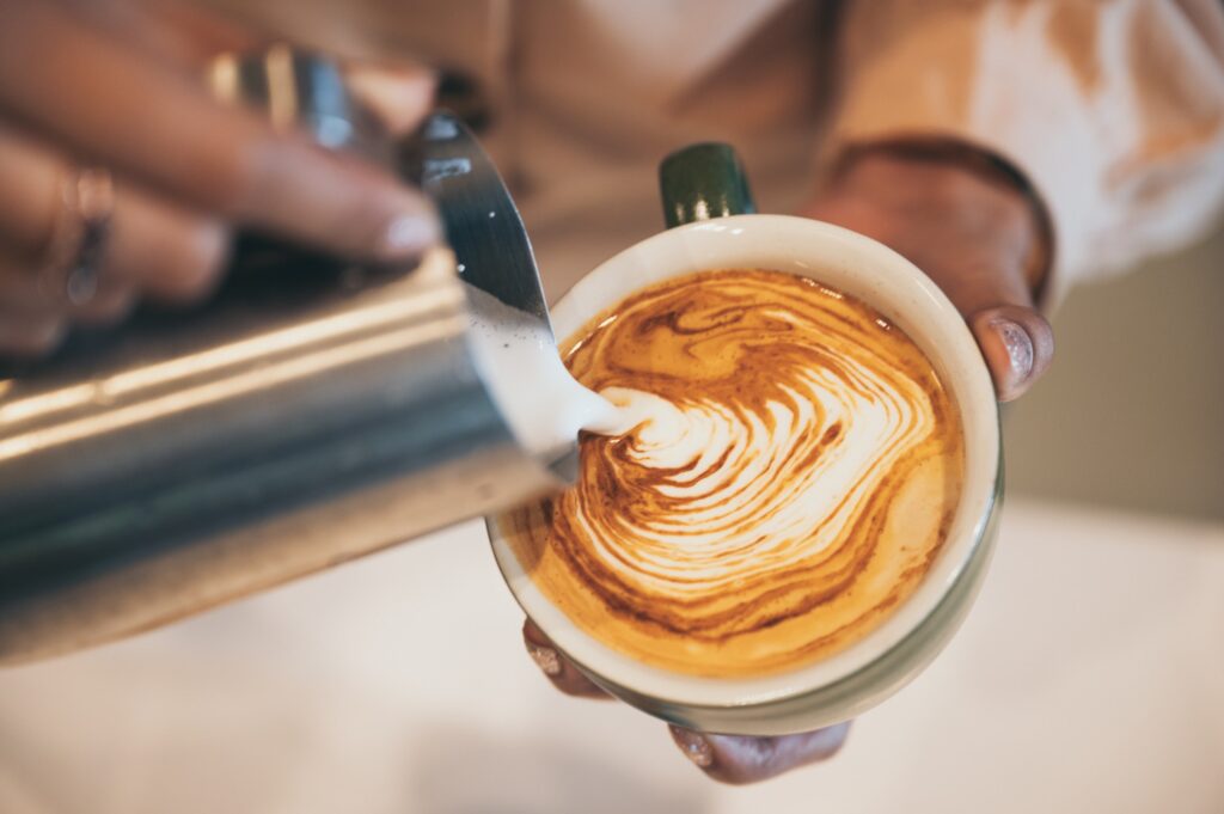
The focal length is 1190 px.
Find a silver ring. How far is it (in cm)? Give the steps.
Location: (80, 238)
Edges: (63, 301), (96, 167)
Apparent size = √((96 - 63)² + (301 - 167)²) = 138 px
Actual size ≈ 2.0 cm
Distance = focal length × actual size / apparent size = 1190 × 2.0 / 138 = 17.2 cm
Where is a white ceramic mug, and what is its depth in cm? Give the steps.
Location: (959, 374)
Edges: (728, 150), (807, 727)
Apparent size = √((807 - 728)² + (727 - 150)²) = 582 px
Actual size ≈ 11.6 cm
Distance = focal length × actual size / apparent size = 1190 × 11.6 / 582 = 23.7 cm
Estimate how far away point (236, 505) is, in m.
0.186
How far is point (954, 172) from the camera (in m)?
0.335
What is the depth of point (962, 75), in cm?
31.9
